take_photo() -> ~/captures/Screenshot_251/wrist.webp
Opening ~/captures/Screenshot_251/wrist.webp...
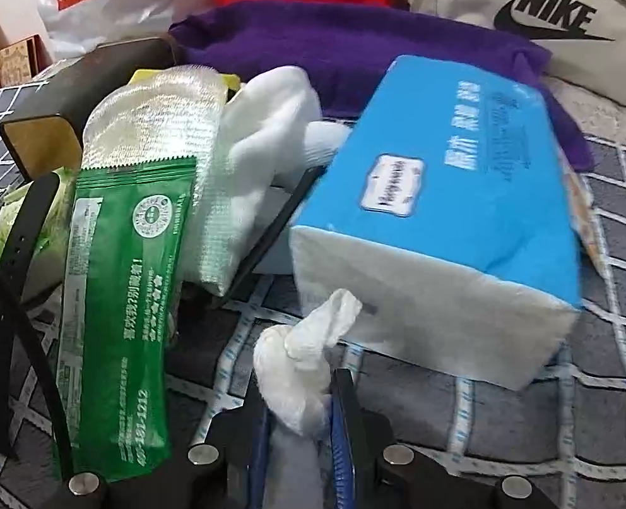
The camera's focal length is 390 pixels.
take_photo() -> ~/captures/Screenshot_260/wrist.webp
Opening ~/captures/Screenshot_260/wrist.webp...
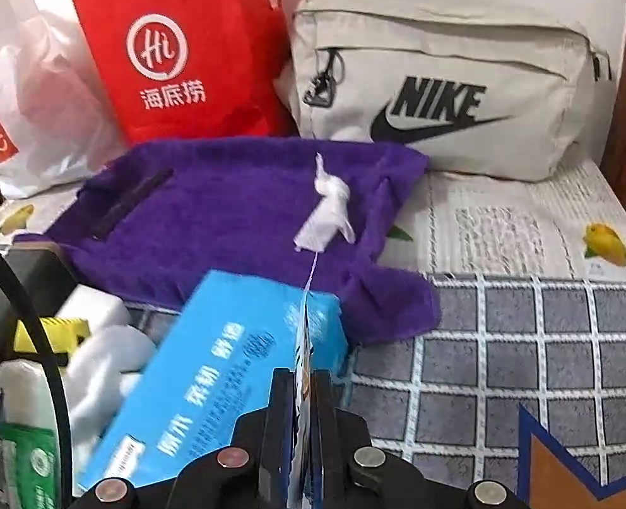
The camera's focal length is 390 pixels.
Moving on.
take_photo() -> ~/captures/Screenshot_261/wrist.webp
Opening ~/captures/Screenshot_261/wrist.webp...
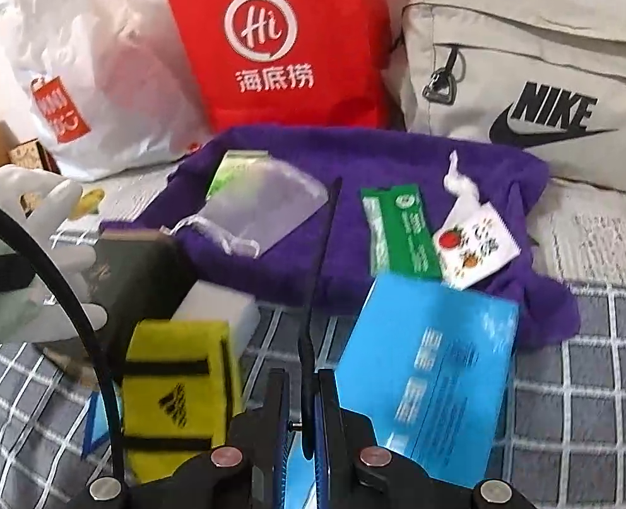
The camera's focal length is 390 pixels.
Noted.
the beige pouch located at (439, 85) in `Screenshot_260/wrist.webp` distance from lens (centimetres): 33.7
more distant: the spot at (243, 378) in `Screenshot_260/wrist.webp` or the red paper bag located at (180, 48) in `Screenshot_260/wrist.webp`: red paper bag located at (180, 48) in `Screenshot_260/wrist.webp`
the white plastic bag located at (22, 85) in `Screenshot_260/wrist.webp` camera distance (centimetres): 36.1
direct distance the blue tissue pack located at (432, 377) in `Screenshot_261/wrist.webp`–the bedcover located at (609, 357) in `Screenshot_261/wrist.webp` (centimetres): 15.6
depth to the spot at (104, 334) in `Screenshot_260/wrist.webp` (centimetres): 20.3
